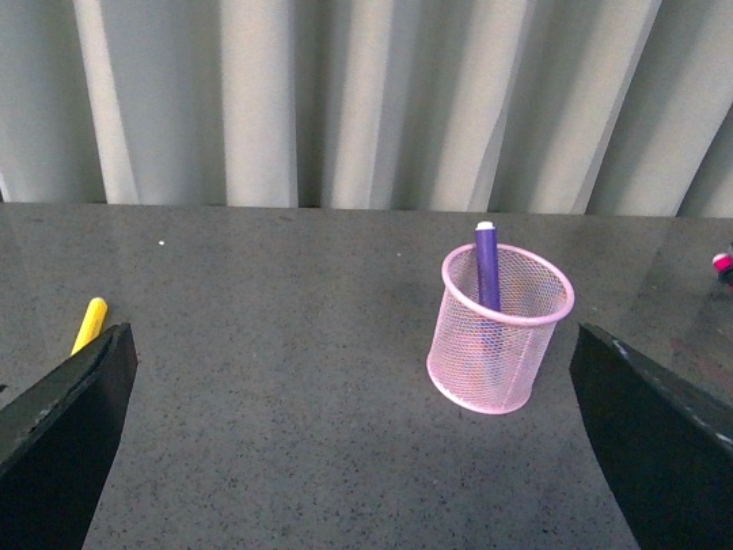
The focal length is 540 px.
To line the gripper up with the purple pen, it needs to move 13.0 cm to the right.
